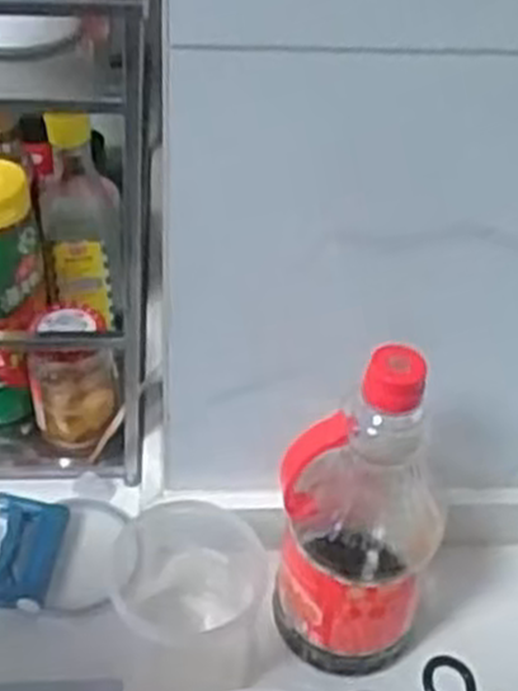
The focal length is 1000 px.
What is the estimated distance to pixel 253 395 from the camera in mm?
671

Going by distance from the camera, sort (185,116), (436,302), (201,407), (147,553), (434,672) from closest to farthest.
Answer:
(434,672) → (185,116) → (436,302) → (201,407) → (147,553)

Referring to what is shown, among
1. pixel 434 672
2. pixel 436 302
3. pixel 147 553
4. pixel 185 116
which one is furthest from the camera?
pixel 147 553

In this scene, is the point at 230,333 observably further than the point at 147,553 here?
No

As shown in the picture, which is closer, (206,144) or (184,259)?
(206,144)

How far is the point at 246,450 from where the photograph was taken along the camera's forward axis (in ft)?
2.327

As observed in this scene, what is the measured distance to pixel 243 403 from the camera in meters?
0.677

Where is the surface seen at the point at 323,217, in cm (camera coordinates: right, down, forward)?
(3.8, -7.6, 59.1)

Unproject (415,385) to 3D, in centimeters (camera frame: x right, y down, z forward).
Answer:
(8.5, 2.2, 54.8)

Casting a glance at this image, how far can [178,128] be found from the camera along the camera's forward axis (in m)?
0.555

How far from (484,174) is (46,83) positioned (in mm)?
287

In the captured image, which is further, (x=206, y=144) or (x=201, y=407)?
(x=201, y=407)

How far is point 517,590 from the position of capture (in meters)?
0.745

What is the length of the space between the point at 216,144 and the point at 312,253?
3.66 inches

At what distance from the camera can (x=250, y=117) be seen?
0.545 metres

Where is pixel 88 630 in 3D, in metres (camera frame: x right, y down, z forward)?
(-0.119, 0.198, 0.708)

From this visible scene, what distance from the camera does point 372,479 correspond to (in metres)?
0.720

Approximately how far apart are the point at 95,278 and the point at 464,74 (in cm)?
40.2

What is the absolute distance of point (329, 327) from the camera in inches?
25.12

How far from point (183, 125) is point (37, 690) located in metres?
0.399

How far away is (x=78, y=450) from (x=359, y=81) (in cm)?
42.9

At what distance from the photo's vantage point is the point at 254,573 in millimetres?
762

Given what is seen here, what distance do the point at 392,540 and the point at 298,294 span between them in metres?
0.223
